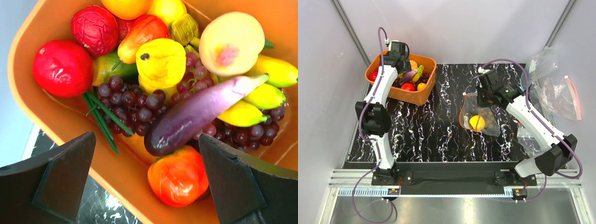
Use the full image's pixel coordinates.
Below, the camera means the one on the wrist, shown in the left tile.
What is the separation between the fingertips and the orange basket at (63, 114)? Measure in inches. Answer: About 6.4in.
